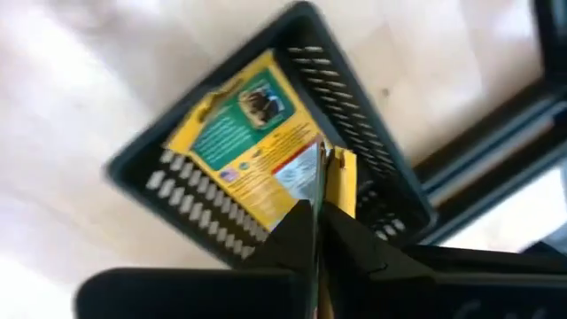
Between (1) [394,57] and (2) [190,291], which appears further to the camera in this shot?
(1) [394,57]

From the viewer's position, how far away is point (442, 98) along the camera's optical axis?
0.735ft

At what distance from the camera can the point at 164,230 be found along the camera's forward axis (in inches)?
8.21

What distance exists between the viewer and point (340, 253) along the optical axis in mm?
77

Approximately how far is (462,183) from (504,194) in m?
0.043

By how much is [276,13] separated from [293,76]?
0.038m

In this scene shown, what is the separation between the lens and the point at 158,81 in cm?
17.0

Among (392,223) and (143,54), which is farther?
(392,223)

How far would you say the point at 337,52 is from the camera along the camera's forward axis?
0.136 m

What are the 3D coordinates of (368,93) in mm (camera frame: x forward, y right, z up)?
(206, 59, 50)

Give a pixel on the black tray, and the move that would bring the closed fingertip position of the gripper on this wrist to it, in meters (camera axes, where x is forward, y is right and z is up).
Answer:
(351, 84), offset (0.035, 0.023, 0.058)

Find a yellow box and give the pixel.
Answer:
(248, 145)

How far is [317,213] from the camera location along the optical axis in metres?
0.099

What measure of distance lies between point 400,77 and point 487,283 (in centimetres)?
19.8

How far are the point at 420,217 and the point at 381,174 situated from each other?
0.133ft

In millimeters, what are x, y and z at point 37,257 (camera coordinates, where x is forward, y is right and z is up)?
(193, -169, -64)

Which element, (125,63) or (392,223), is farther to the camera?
(392,223)

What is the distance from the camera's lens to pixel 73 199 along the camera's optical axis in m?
0.184

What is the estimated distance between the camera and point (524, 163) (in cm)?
26.2
